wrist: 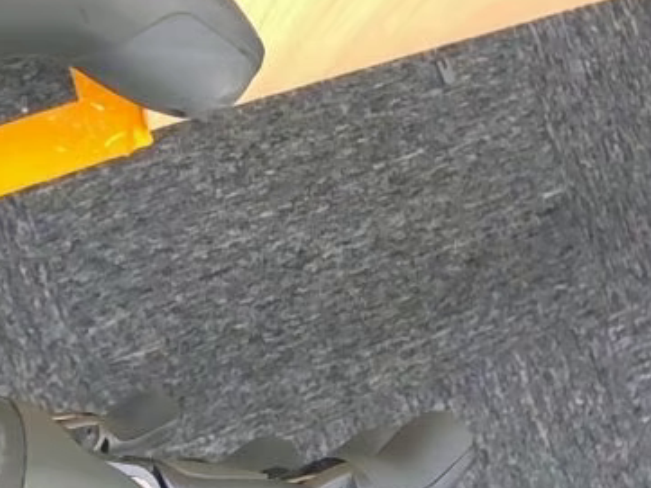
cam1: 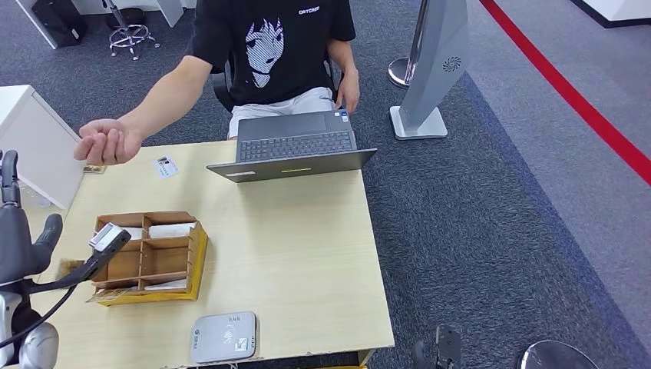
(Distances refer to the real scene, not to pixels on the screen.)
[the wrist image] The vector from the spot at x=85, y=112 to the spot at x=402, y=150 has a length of 12.2 inches.
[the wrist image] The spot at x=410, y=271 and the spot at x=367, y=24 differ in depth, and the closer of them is the spot at x=367, y=24.
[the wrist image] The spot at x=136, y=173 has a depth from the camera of 28.6 inches.
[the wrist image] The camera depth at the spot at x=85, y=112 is 28.2 inches.
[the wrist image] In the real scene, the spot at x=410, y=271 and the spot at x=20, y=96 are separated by 16.1 inches, point to point.
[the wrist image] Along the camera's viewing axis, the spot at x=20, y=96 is 27.6 inches out.
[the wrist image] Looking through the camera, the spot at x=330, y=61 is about 26.3 inches away.
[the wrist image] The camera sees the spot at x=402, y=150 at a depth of 30.8 inches.
